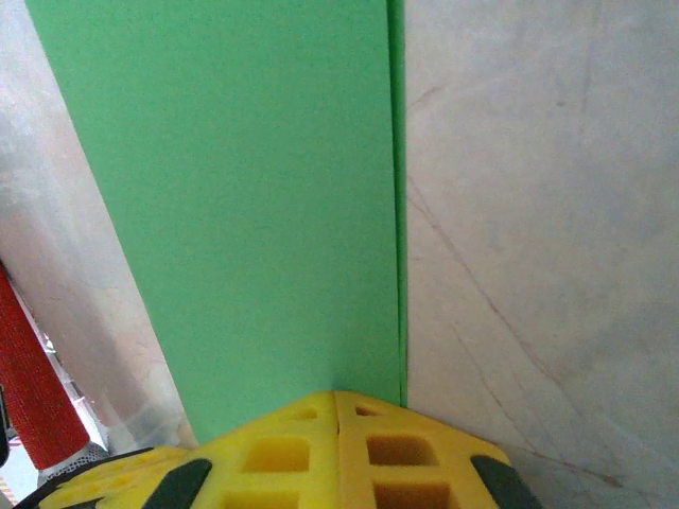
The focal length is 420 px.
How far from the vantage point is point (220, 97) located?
7.5cm

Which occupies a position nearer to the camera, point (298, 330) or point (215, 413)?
point (298, 330)

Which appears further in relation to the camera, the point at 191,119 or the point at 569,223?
the point at 191,119

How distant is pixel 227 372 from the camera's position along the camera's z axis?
11.6cm

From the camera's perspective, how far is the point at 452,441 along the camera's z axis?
0.219ft

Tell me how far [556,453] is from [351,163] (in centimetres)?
5.4

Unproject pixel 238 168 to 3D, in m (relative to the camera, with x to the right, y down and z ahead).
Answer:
(-0.019, -0.017, 0.080)

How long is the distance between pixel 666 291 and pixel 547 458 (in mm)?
34

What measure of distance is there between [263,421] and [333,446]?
0.01 meters

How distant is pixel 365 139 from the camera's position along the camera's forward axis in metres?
0.06

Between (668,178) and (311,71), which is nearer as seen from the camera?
(668,178)

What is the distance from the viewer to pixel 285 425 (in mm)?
74

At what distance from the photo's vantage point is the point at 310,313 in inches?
3.41

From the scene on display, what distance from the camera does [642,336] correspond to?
4.9 centimetres

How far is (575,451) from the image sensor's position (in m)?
0.06

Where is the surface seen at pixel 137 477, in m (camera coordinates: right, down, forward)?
(-0.078, 0.088, 0.163)

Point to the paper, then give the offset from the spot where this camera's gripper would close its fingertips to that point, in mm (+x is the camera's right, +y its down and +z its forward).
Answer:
[245,191], offset (-19, -48, -11)

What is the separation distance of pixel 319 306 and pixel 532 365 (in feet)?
0.13
